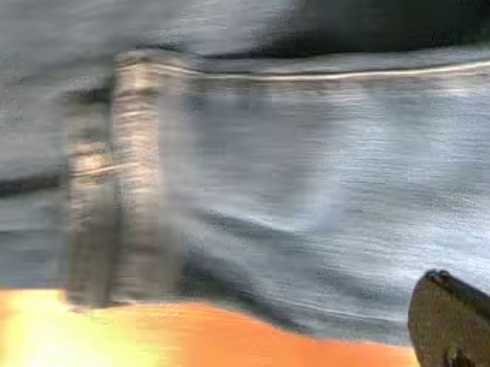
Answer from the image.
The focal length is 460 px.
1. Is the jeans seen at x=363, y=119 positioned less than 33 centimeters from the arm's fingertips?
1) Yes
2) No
1)
